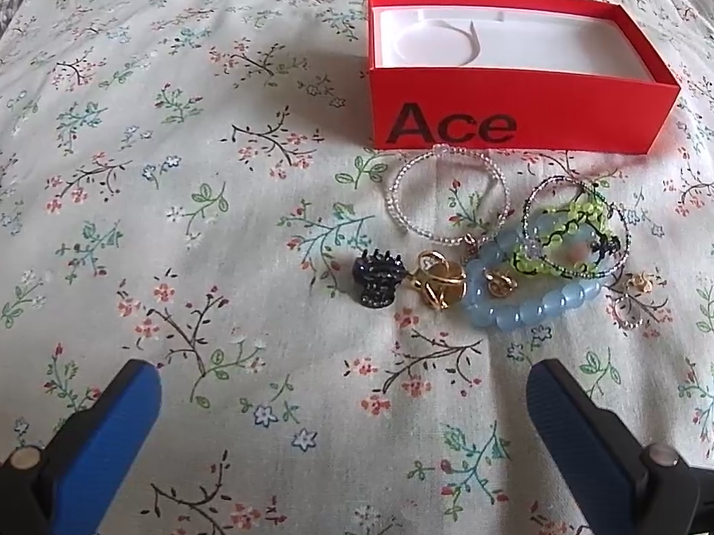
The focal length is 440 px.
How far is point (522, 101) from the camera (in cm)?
20.1
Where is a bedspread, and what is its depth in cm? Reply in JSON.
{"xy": [341, 487], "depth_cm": 14.6}
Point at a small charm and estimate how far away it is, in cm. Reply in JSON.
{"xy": [376, 273], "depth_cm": 18.7}
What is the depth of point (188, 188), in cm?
22.7
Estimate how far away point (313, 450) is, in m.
0.155
